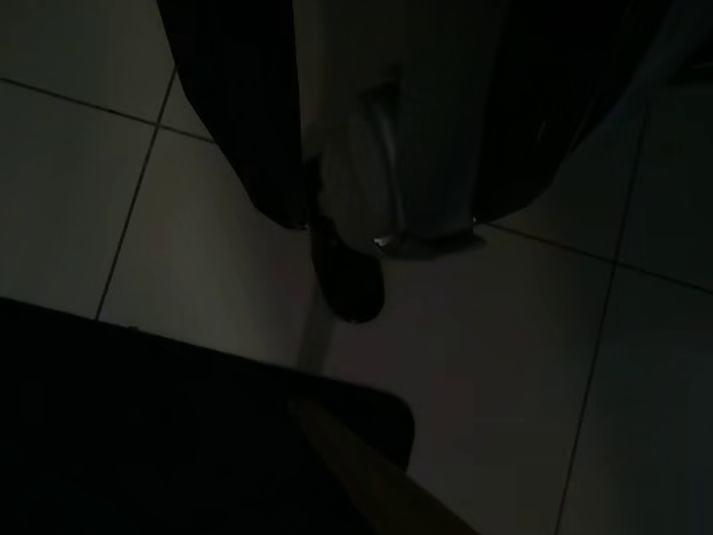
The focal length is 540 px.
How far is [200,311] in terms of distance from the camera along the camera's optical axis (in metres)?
0.61

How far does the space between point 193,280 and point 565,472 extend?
0.51 m

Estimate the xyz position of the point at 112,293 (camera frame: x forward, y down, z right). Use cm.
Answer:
(59.9, 2.9, -27.7)

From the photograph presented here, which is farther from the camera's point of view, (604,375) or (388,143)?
(604,375)

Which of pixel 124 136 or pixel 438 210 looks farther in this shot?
pixel 124 136

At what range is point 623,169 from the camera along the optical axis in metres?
0.68

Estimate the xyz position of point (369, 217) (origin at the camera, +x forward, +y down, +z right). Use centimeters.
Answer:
(29.1, -2.7, 0.7)

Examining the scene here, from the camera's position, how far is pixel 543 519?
64.9cm

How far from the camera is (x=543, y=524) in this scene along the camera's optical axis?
2.129 feet

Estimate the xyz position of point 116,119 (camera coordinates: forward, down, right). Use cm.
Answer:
(61.2, -17.1, -27.6)

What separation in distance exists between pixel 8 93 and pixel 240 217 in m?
0.30

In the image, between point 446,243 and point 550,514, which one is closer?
point 446,243

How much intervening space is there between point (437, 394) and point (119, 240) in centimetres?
41.0

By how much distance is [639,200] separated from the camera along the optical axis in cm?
68.3

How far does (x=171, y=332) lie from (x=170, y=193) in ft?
0.52

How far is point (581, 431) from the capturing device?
661mm

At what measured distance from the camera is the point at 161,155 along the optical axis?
61.4 centimetres

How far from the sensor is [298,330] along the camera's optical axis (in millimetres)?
618

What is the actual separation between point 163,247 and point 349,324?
9.10 inches

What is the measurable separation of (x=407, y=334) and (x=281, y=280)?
162 mm

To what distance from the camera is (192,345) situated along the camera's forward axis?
0.60 m
